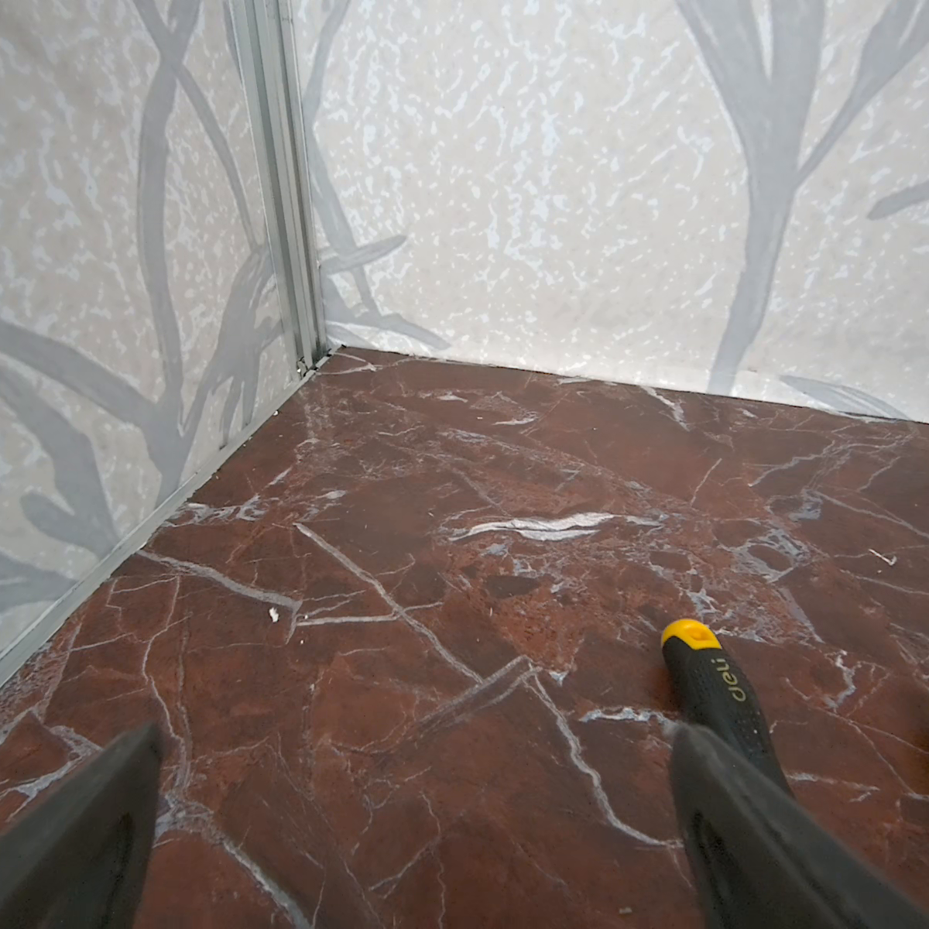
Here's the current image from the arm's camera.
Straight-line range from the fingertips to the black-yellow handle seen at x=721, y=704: 0.16 meters.
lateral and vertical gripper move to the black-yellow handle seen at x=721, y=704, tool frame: 0.12 meters right, 0.08 meters down.
